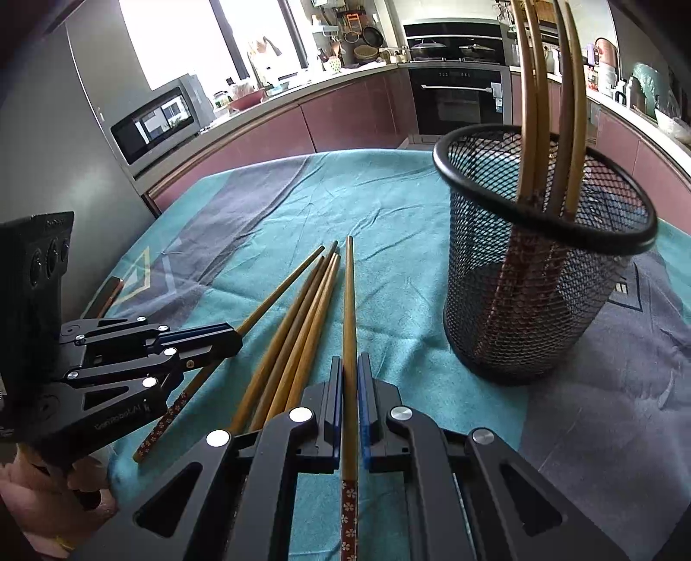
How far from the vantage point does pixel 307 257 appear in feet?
0.65

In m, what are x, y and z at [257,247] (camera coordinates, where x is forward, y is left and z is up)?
(0.235, 0.085, 0.048)

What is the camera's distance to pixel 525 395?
0.339 ft

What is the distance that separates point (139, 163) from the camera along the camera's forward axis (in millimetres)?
575

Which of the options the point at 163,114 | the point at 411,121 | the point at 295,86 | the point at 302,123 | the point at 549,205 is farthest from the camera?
the point at 411,121

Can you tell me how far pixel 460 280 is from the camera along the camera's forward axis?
0.10 meters

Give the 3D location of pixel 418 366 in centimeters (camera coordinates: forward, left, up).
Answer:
(13.1, -3.6, -3.5)

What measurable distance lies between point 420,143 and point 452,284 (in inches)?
95.84

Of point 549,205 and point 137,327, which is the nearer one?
point 549,205

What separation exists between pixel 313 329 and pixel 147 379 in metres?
0.10

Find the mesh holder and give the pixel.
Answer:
(540, 280)

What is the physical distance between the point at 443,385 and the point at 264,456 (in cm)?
9.3

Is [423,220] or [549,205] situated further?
[423,220]

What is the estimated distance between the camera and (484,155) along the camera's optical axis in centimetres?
9.5

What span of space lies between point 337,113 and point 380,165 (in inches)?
45.50

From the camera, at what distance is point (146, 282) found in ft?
0.87

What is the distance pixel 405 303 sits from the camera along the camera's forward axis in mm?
158

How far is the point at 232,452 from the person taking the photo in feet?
0.20
